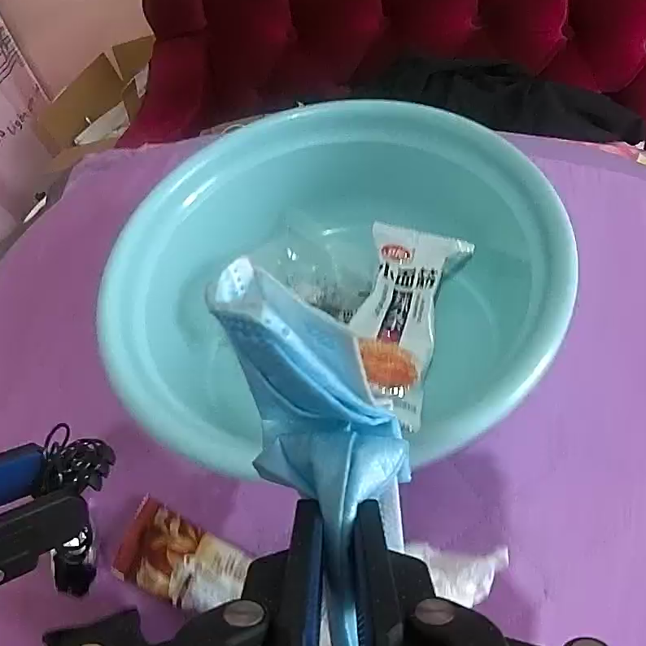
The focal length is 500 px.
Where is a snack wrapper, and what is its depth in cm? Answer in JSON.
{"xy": [392, 325], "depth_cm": 31.1}
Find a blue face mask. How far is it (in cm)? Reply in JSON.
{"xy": [333, 443], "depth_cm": 11.9}
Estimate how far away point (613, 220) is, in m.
0.341
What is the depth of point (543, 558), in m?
0.247
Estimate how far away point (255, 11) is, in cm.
79.8
